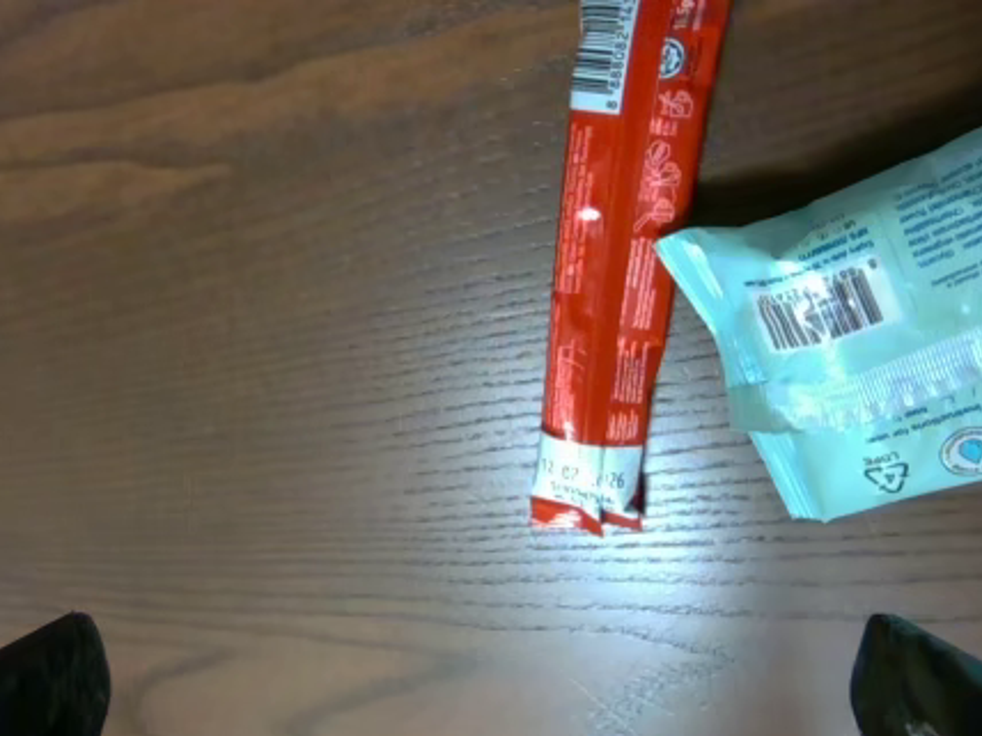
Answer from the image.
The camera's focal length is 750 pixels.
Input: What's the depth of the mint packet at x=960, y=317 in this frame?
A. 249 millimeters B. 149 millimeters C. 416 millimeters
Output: B
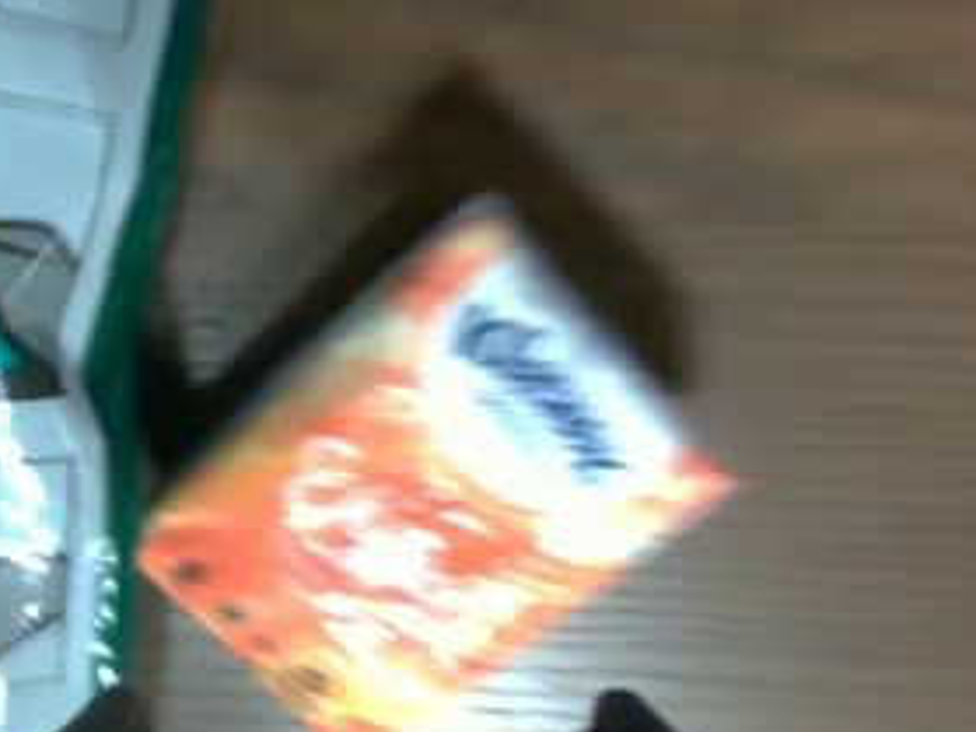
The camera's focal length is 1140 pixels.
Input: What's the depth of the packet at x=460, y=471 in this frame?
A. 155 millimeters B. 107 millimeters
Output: A
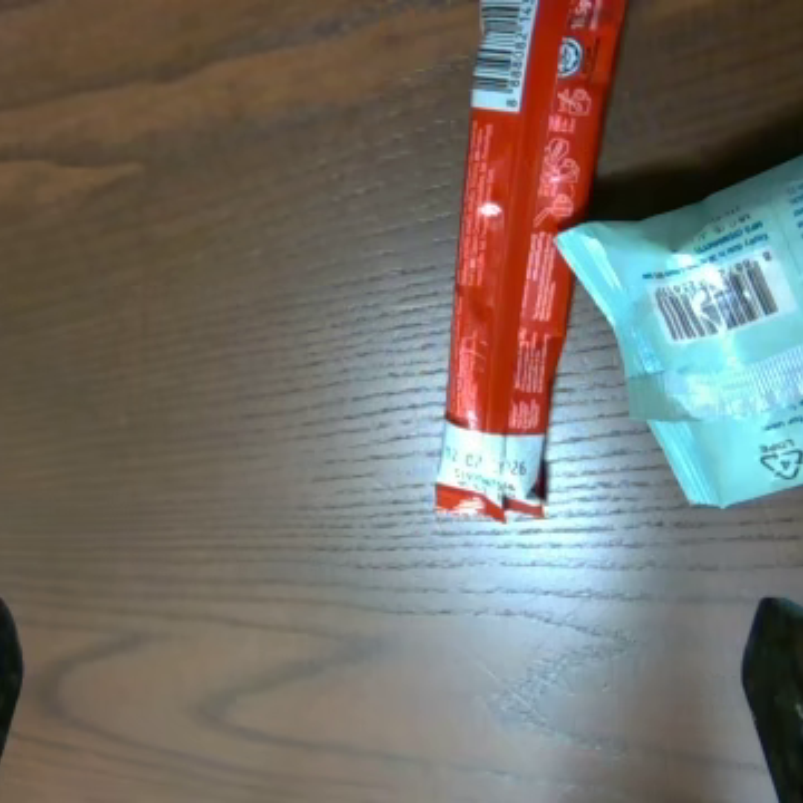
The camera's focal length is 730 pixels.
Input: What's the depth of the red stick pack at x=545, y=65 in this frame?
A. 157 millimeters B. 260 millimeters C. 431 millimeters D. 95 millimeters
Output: A
